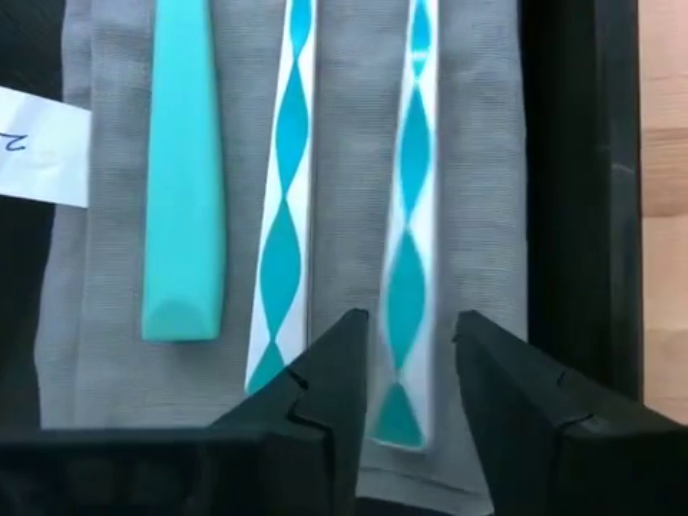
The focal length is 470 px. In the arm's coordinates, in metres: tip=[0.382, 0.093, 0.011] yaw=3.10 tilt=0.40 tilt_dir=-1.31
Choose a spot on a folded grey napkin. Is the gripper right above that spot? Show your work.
Folded grey napkin: at (479, 171)
Where the gripper would land: (422, 332)
Error right in the picture ≈ 0.014 m
Error up in the picture ≈ 0.041 m
Picture right, in the arm's axes = (cos(yaw), sin(yaw)) = (cos(3.10), sin(3.10)) = (-0.999, 0.042)
Picture up, in the arm's axes = (-sin(yaw), cos(yaw)) = (-0.042, -0.999)
Move = error right × picture right + error up × picture up = 0.014 × (-0.999, 0.042) + 0.041 × (-0.042, -0.999) = (-0.016, -0.040) m
Goal = tip + move = (0.382, 0.093) + (-0.016, -0.040) = (0.366, 0.053) m
Distance to move = √((-0.016)² + (-0.040)²) = 0.043 m
Lined up (within 0.02 m)? 0.043 ≥ 0.02, so no
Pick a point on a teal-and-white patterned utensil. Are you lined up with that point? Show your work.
Teal-and-white patterned utensil: at (403, 273)
Where the gripper would land: (422, 332)
Error right in the picture ≈ -0.005 m
Error up in the picture ≈ 0.015 m
Picture right, in the arm's axes = (cos(yaw), sin(yaw)) = (cos(3.10), sin(3.10)) = (-0.999, 0.042)
Picture up, in the arm's axes = (-sin(yaw), cos(yaw)) = (-0.042, -0.999)
Move = error right × picture right + error up × picture up = -0.005 × (-0.999, 0.042) + 0.015 × (-0.042, -0.999) = (0.004, -0.015) m
Goal = tip + move = (0.382, 0.093) + (0.004, -0.015) = (0.386, 0.078) m
Distance to move = √(0.004² + (-0.015)²) = 0.016 m
Lined up (within 0.02 m)? 0.016 < 0.02, so yes
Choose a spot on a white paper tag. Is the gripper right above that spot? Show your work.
White paper tag: at (0, 136)
Where the gripper would land: (422, 332)
Error right in the picture ≈ -0.104 m
Error up in the picture ≈ 0.049 m
Picture right, in the arm's axes = (cos(yaw), sin(yaw)) = (cos(3.10), sin(3.10)) = (-0.999, 0.042)
Picture up, in the arm's axes = (-sin(yaw), cos(yaw)) = (-0.042, -0.999)
Move = error right × picture right + error up × picture up = -0.104 × (-0.999, 0.042) + 0.049 × (-0.042, -0.999) = (0.102, -0.053) m
Goal = tip + move = (0.382, 0.093) + (0.102, -0.053) = (0.484, 0.040) m
Distance to move = √(0.102² + (-0.053)²) = 0.115 m
Lined up (within 0.02 m)? 0.115 ≥ 0.02, so no
